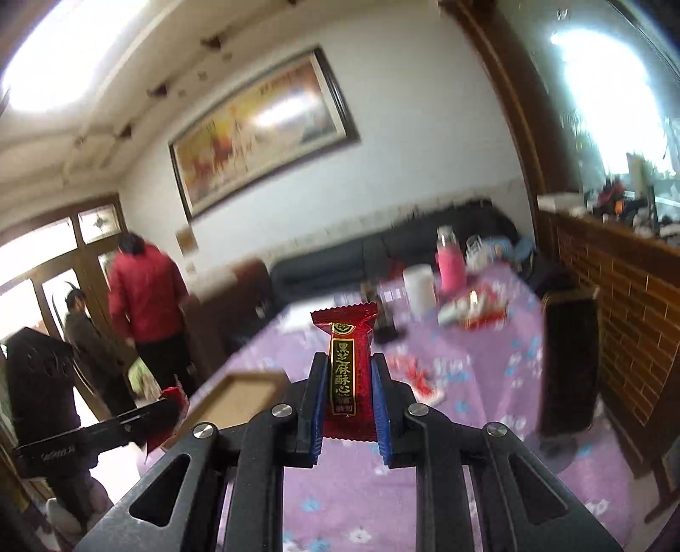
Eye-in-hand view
* **the point at (372, 480)/the point at (398, 389) farther from lens:** The point at (372, 480).
* **depth excess of the point at (230, 209) over the point at (367, 280):** 0.41 m.
* **the point at (156, 337) distance from viewpoint:** 1.21 m.
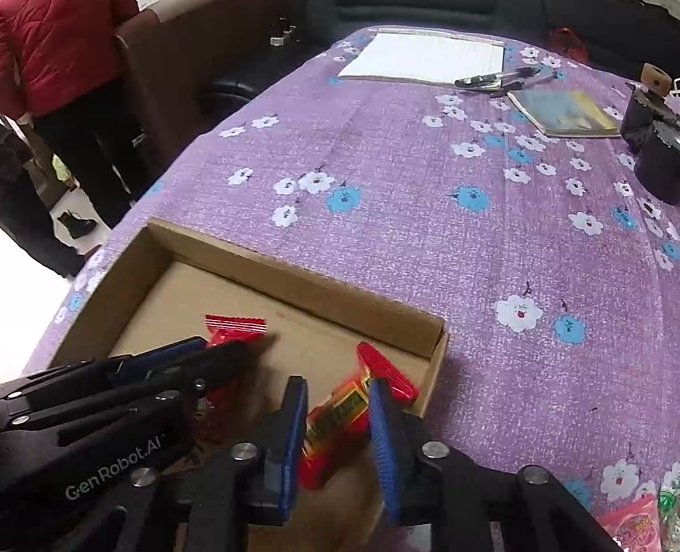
* **the point at (319, 226)/the point at (104, 114) farther from lens:** The point at (104, 114).
* **depth excess of the point at (97, 297) over the point at (201, 427):** 0.04 m.
* **the point at (90, 241) distance from viewpoint:** 1.55 m.
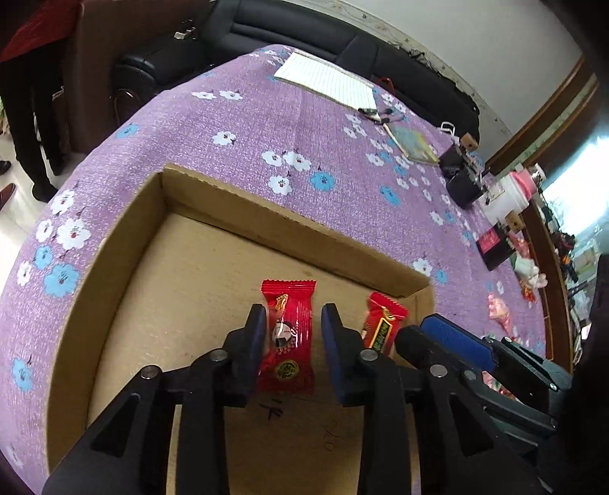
* **the point at (291, 244)/the point at (357, 171) farther from lens:** The point at (357, 171).
* **depth excess of the point at (349, 188) over the point at (343, 355):** 0.13 m.
* **the point at (415, 208) distance from viewpoint:** 0.25 m.
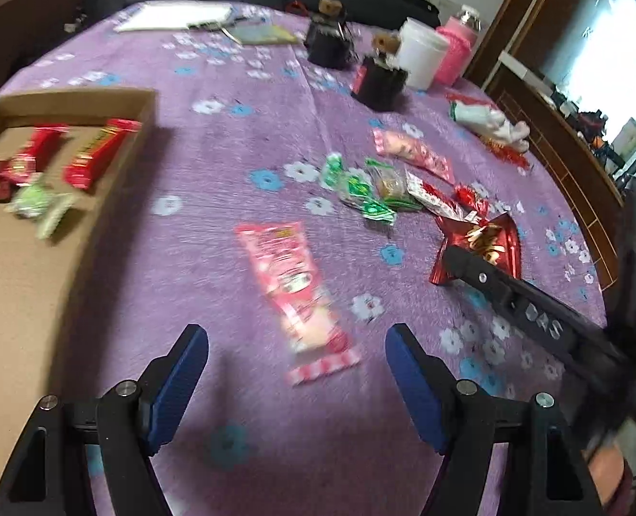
* **the point at (510, 145)/the point at (146, 231) farther from lens:** The point at (510, 145).
* **the point at (359, 389) distance from viewpoint:** 0.15 m.
